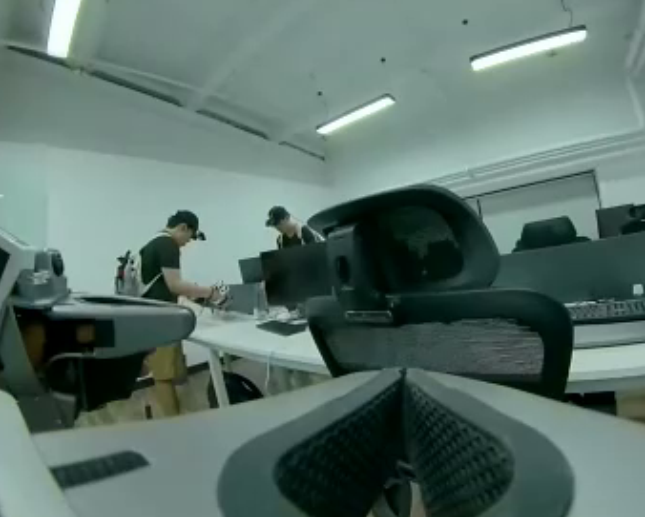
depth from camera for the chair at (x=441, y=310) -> Around 35.3 centimeters.
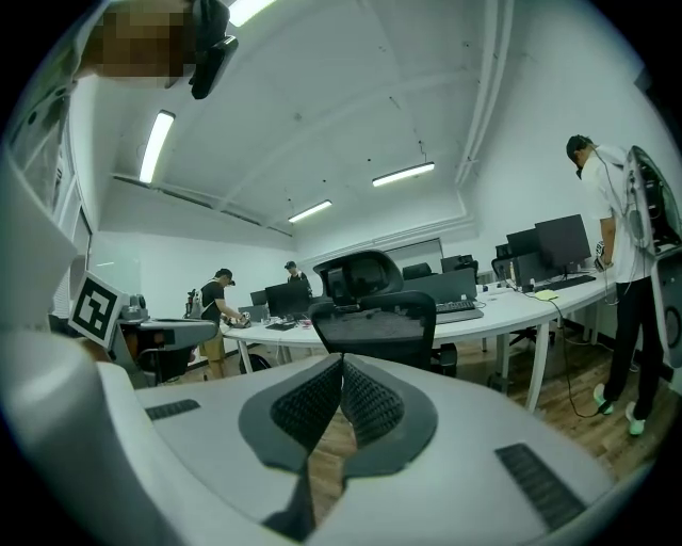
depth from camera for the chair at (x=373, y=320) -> Around 53.1 centimeters.
